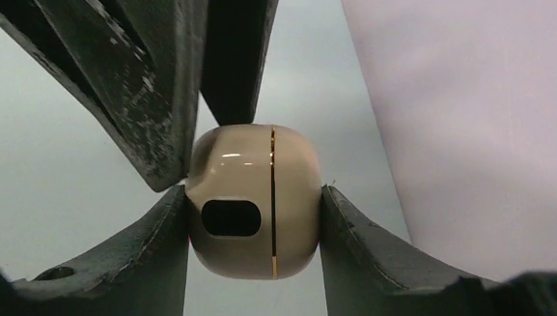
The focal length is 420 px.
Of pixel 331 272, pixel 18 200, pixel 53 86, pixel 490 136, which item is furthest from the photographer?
pixel 490 136

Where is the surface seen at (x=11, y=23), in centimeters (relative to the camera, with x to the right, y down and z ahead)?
(-6.4, -3.2, 9.4)

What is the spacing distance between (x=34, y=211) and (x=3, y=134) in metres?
0.075

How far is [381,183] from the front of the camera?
63.7cm

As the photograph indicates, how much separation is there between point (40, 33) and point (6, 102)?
330 millimetres

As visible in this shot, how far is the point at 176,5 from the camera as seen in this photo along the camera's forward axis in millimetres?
96

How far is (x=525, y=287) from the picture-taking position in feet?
0.132

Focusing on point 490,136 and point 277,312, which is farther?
point 490,136

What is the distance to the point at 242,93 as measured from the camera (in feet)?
0.498

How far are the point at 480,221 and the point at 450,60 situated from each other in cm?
22.1

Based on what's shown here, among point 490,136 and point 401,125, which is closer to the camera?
point 490,136

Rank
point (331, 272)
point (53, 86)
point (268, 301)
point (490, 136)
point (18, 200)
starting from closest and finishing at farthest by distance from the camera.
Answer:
1. point (331, 272)
2. point (18, 200)
3. point (53, 86)
4. point (268, 301)
5. point (490, 136)

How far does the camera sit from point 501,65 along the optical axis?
526 millimetres

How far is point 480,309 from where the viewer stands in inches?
1.85

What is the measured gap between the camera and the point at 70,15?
0.101 metres

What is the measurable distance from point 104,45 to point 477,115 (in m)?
0.544

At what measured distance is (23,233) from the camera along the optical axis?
1.148ft

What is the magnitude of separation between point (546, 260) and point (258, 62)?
1.678 ft

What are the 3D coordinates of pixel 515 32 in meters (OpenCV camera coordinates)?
(0.287, -0.152, 0.509)

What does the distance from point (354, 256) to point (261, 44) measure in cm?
8.3

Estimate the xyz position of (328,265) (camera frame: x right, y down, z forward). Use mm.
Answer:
(15, 31, 123)

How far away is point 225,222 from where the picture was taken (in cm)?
13.0

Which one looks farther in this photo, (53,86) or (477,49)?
(477,49)
